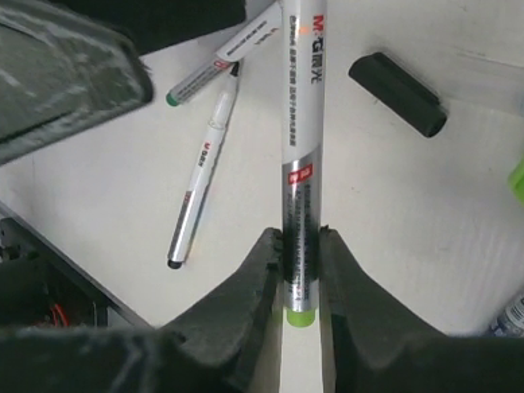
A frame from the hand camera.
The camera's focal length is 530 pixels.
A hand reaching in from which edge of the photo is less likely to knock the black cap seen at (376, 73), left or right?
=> left
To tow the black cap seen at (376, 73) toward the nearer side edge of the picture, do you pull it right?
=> yes
